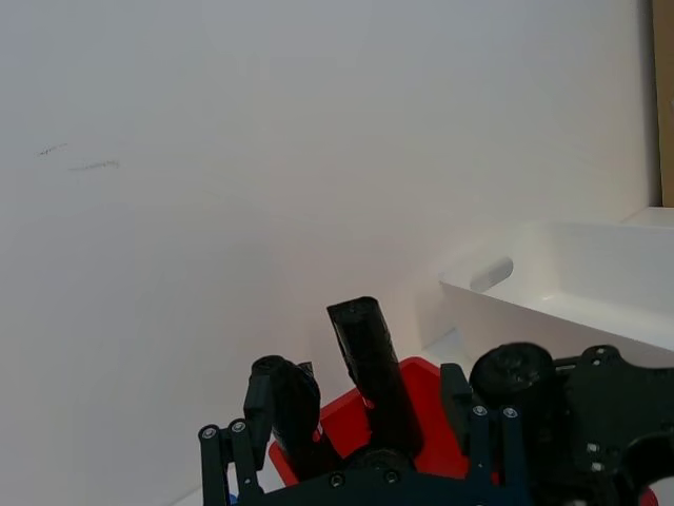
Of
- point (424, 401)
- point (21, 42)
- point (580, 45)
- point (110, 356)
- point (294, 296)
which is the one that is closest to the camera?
point (21, 42)

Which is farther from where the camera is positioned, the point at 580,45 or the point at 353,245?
the point at 580,45

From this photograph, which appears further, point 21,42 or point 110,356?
point 110,356

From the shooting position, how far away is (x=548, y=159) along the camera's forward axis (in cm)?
63.3

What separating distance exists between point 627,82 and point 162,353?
813 millimetres

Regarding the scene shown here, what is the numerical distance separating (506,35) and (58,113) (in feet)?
1.78

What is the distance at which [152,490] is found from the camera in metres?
0.43

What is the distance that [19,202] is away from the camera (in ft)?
1.16

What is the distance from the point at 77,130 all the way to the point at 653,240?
0.59 m

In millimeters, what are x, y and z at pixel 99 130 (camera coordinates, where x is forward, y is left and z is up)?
(374, 218, 106)

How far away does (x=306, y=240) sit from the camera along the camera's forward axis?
1.564ft

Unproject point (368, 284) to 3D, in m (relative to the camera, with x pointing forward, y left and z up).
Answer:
(0.521, -0.036, -0.046)

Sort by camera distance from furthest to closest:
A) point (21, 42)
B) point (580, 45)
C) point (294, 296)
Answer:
1. point (580, 45)
2. point (294, 296)
3. point (21, 42)

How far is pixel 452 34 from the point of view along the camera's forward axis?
1.717 ft

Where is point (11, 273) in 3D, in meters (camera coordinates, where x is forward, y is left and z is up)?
(0.358, 0.286, -0.023)

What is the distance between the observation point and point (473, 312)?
46.1cm

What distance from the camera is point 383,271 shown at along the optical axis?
529mm

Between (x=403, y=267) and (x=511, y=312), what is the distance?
166mm

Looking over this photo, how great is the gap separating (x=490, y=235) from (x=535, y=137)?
0.16 metres

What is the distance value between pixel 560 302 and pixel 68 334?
58.6 centimetres

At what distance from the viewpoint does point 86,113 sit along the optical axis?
36.8 cm

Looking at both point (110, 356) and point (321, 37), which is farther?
point (321, 37)

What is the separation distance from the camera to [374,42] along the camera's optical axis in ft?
1.57
